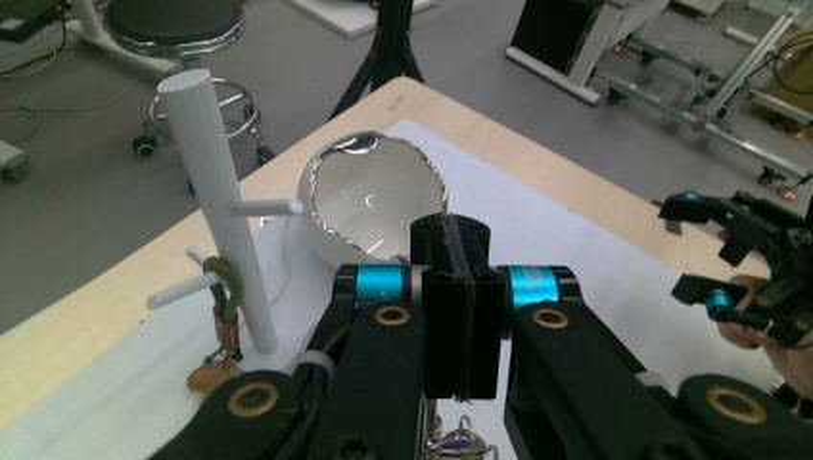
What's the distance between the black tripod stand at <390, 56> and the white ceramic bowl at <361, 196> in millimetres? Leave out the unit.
1075
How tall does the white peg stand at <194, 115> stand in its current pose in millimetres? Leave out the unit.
259
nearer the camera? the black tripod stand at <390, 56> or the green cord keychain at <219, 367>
green cord keychain
